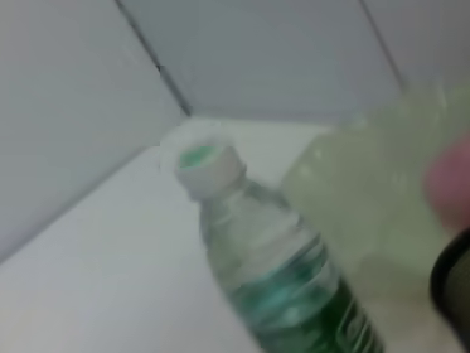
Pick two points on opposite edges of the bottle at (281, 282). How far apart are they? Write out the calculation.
Real size ≈ 5.5 cm
Endpoints: (234, 310), (329, 254)
Size in the image = sqrt((329 - 234)^2 + (310 - 254)^2) = 110 px
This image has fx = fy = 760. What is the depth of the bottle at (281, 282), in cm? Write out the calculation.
Distance = focal length * real size / size in the image = 760 * 5.5 / 110 = 38.0 cm
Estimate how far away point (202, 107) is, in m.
0.937
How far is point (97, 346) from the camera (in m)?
0.608
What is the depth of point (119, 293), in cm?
66.4
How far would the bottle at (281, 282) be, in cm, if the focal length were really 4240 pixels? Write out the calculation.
Distance = focal length * real size / size in the image = 4240 * 5.5 / 110 = 212.0 cm
